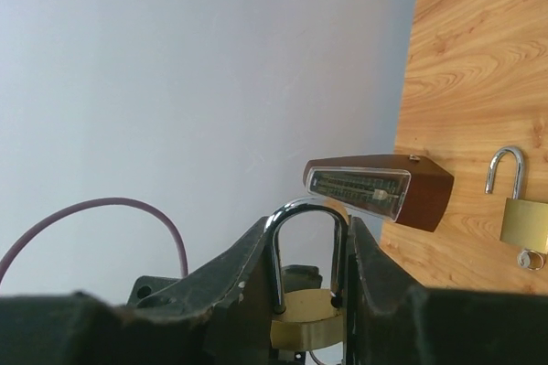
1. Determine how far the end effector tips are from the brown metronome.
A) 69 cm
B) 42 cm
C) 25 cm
B
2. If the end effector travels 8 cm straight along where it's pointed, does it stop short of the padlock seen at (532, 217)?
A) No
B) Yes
B
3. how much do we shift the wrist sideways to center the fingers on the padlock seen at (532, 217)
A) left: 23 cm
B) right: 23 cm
B
